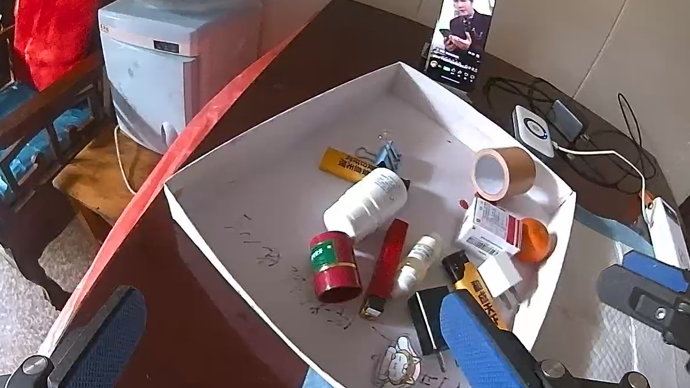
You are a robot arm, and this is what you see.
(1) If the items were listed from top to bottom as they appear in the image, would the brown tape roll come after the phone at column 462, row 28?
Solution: yes
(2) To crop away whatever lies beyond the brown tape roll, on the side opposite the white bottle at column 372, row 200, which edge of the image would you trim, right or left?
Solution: right
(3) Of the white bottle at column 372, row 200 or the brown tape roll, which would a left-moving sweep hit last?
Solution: the white bottle
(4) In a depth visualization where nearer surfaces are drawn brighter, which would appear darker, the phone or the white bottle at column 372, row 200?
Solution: the phone
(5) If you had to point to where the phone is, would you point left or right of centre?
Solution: right
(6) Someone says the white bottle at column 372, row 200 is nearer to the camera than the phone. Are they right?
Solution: yes
